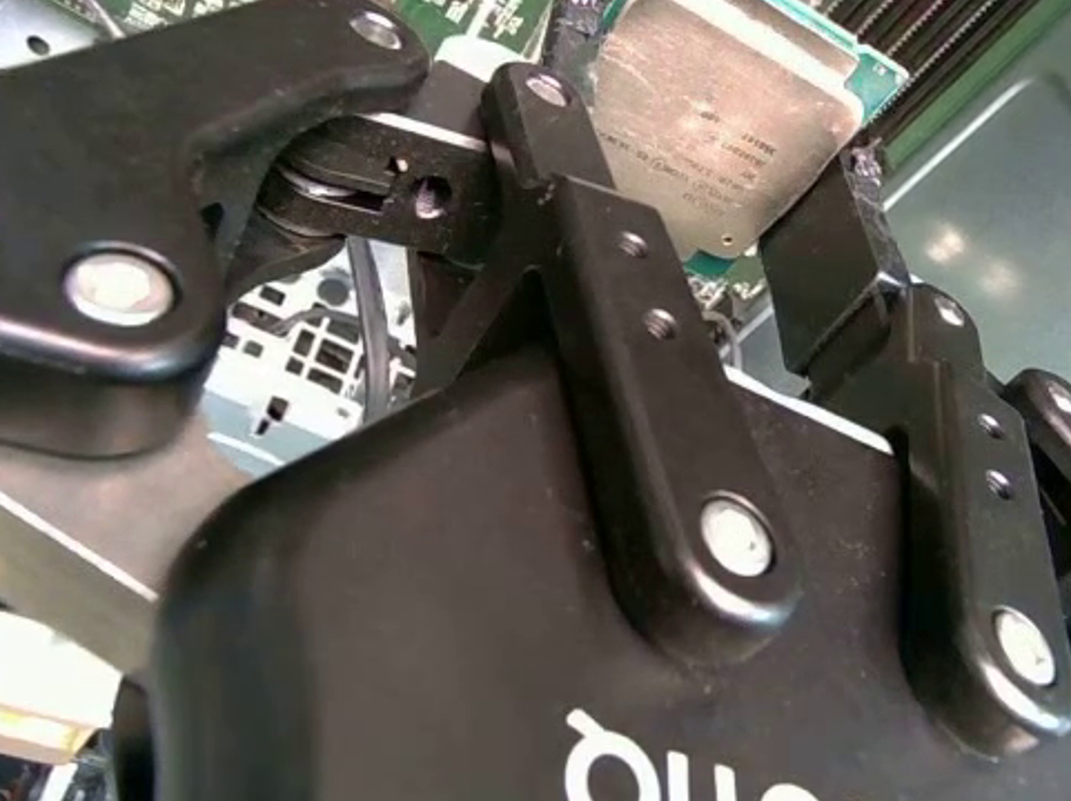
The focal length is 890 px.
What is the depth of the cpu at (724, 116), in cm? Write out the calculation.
Real span ≈ 4.4 cm
Edge pixels: (604, 36), (814, 176)
Span in pixels = √((814 − 604)² + (176 − 36)²) = 252 px
Depth = focal length × real span / span in pixels = 890 × 4.4 / 252 = 15.5 cm
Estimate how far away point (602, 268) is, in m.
0.086
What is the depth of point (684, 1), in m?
0.135
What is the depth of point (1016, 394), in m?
0.125
